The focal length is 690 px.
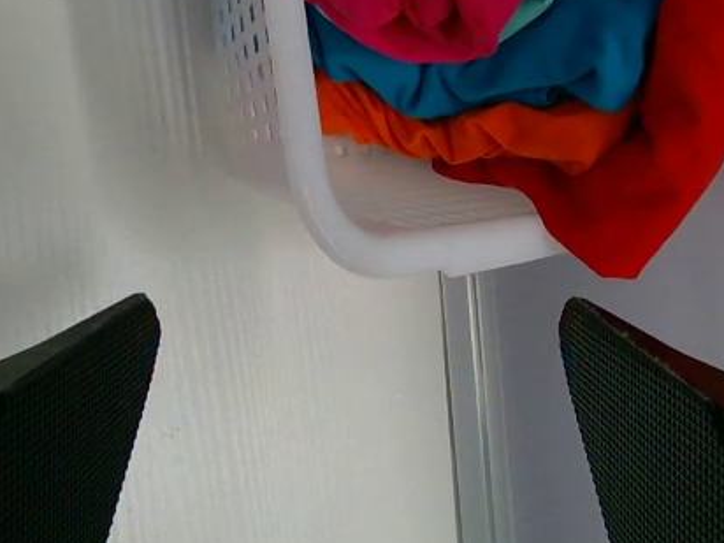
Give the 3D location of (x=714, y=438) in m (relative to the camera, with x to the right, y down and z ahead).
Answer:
(0.043, 0.020, 0.085)

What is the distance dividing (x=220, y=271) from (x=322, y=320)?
0.196ft

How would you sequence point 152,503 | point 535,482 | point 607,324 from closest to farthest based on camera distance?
point 607,324, point 152,503, point 535,482

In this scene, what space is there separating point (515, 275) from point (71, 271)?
289 mm

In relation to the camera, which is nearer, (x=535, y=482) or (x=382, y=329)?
(x=382, y=329)

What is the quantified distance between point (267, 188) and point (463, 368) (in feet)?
0.632

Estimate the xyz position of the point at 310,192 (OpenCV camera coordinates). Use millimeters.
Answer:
(-15, -23, 200)

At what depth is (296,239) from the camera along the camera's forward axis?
322 mm

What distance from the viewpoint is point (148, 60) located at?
0.899 feet

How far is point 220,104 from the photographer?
0.288 m

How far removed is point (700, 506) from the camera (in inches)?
3.52

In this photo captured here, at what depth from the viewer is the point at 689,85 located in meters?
0.240

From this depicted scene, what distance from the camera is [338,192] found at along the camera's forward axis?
31.3 cm

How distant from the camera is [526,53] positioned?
0.274 metres

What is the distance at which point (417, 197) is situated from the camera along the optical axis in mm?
297

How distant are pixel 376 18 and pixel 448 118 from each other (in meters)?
0.083

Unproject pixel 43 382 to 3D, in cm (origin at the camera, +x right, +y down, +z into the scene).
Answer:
(-4.6, 1.6, 9.9)

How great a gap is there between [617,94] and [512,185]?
6.6cm

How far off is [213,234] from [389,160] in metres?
0.100

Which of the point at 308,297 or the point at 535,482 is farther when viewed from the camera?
the point at 535,482

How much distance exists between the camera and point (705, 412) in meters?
0.088

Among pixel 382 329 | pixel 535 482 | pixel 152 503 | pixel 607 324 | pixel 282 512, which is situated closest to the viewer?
pixel 607 324

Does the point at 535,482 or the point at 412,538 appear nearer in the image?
the point at 412,538
